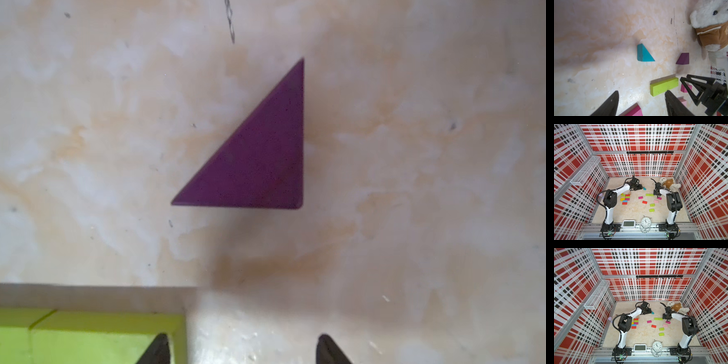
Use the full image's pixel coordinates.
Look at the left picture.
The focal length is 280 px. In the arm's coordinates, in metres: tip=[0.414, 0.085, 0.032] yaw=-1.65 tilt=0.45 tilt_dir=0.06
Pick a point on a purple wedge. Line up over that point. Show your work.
Purple wedge: pixel (263, 158)
Spot straight below the gripper: (242, 322)
Gap right in the picture ≈ 0.007 m
Gap up in the picture ≈ 0.062 m
Picture right, in the arm's axes = (cos(yaw), sin(yaw)) = (cos(-1.65), sin(-1.65)) = (-0.079, -0.997)
Picture up, in the arm's axes = (-sin(yaw), cos(yaw)) = (0.997, -0.079)
Move = gap right × picture right + gap up × picture up = 0.007 × (-0.079, -0.997) + 0.062 × (0.997, -0.079) = (0.061, -0.012) m
Goal = tip + move = (0.414, 0.085) + (0.061, -0.012) = (0.475, 0.073) m
Distance to move = √(0.061² + (-0.012)²) = 0.062 m
Already lined up (within 0.02 m)? 0.062 ≥ 0.02, so no
